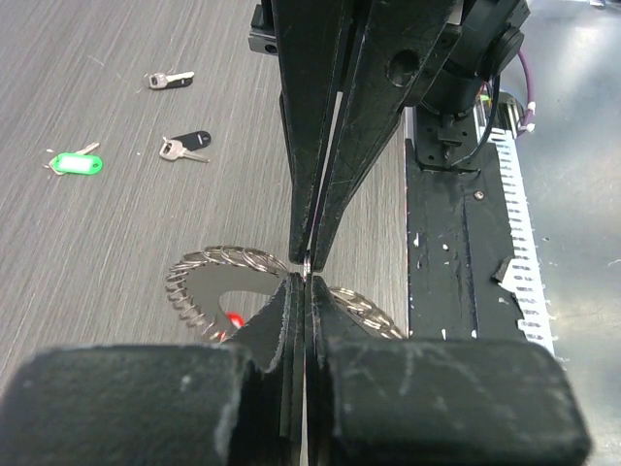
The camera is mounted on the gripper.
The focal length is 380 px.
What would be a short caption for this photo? Robot grippers above tagged keys
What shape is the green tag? A rounded oblong
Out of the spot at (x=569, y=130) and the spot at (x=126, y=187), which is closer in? spot at (x=126, y=187)
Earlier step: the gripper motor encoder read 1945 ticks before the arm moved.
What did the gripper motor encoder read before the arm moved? The gripper motor encoder read 1945 ticks.
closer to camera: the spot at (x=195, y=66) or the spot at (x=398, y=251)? spot at (x=398, y=251)
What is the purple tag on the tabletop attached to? There is no purple tag on the tabletop; the brightly coloured tag at the left is green, and it is with a key.
